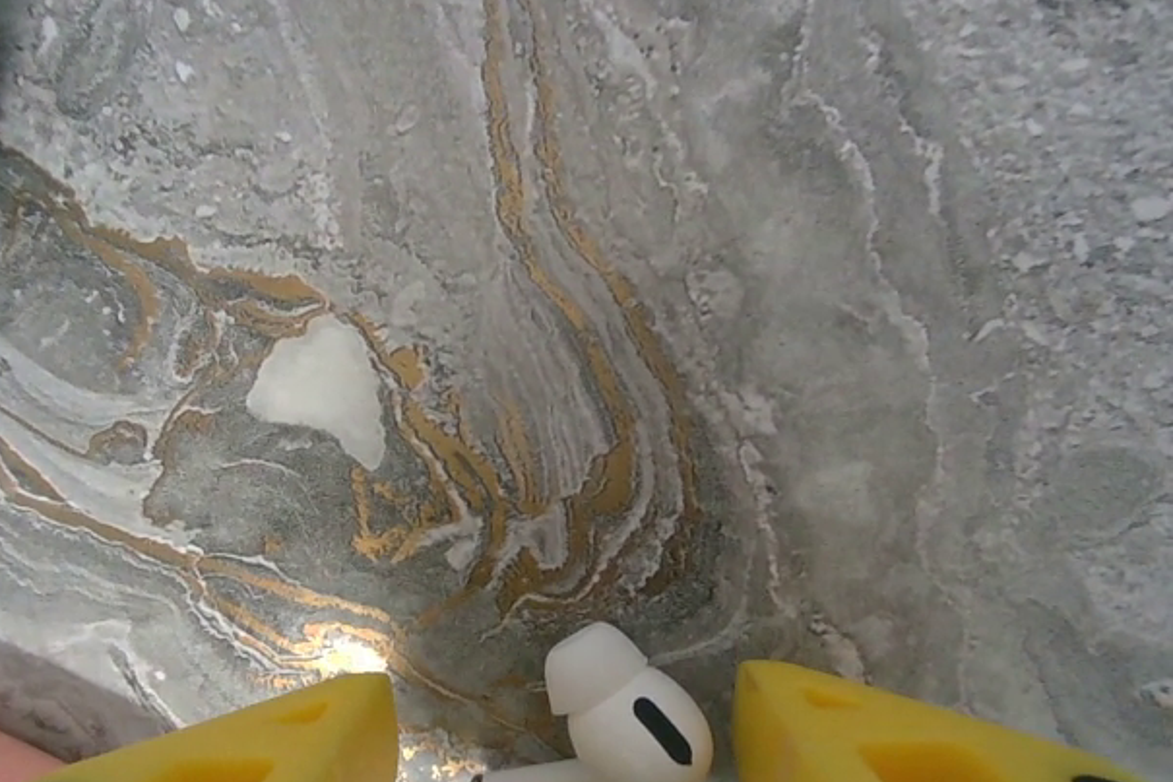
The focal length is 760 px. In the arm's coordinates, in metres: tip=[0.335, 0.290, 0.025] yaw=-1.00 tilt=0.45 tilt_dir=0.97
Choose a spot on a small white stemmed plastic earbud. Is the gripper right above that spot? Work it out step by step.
Small white stemmed plastic earbud: at (640, 736)
Spot straight below the gripper: (564, 702)
Gap right in the picture: about 0.009 m
Gap up in the picture: about -0.001 m
Picture right, in the arm's axes = (cos(yaw), sin(yaw)) = (cos(-1.00), sin(-1.00)) = (0.540, -0.841)
Picture up, in the arm's axes = (-sin(yaw), cos(yaw)) = (0.841, 0.540)
Move = gap right * picture right + gap up * picture up = 0.009 * (0.540, -0.841) + (-0.001) * (0.841, 0.540) = (0.004, -0.008) m
Target = tip + move = (0.335, 0.290) + (0.004, -0.008) = (0.339, 0.282) m
Length of the move = sqrt(0.004^2 + (-0.008)^2) = 0.009 m
Lined up (within 0.02 m)? 0.009 < 0.02, so yes
